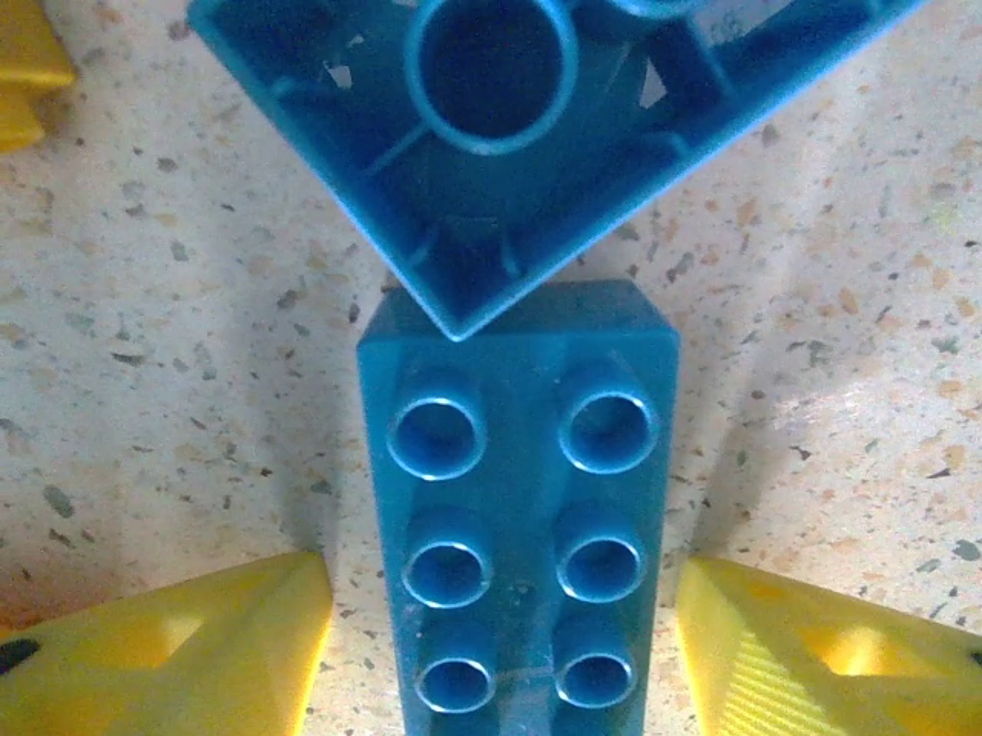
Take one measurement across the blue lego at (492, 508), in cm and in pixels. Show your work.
Actual size ≈ 3.0 cm
Edge pixels: (378, 508), (662, 508)
Size in the image = 662 - 378 = 284 px
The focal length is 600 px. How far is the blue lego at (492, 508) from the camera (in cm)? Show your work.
Depth = focal length × actual size / size in the image = 600 × 3.0 / 284 = 6.3 cm
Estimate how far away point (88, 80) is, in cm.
6.4
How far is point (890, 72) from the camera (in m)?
0.065
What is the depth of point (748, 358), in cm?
7.8
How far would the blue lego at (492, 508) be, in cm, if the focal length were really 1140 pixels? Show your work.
Depth = focal length × actual size / size in the image = 1140 × 3.0 / 284 = 12.0 cm
